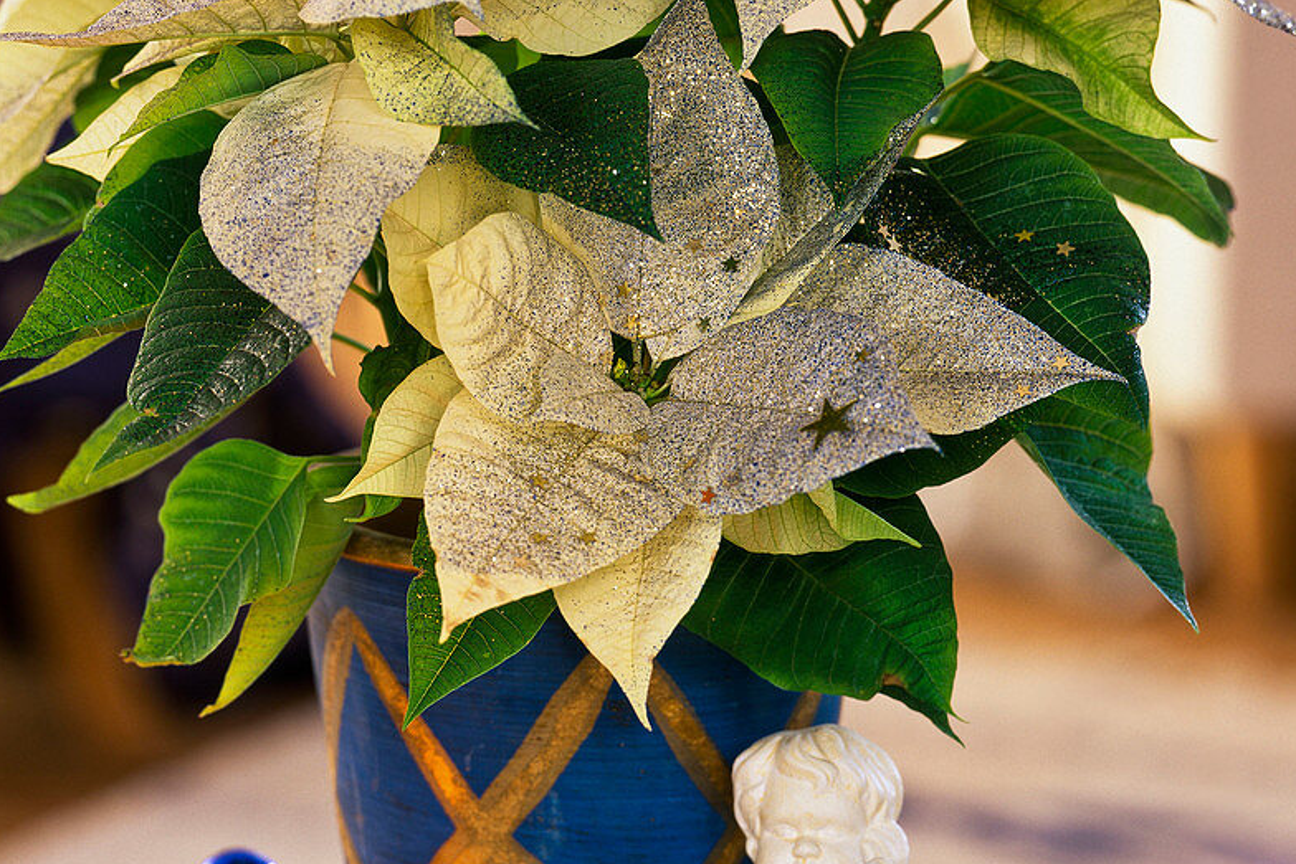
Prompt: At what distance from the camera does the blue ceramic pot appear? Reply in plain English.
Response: 830 mm or so.

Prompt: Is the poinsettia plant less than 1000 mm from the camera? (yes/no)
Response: yes

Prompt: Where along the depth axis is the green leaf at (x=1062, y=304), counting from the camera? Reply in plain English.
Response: Roughly 784 mm.

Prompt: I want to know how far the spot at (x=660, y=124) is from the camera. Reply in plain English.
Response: 777 mm from the camera.

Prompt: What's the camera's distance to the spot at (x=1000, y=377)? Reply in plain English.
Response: Roughly 753 mm from the viewpoint.

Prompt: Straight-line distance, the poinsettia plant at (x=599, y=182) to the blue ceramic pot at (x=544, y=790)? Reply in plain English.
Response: About 175 mm, straight-line.

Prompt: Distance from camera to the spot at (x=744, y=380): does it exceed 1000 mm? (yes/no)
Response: no

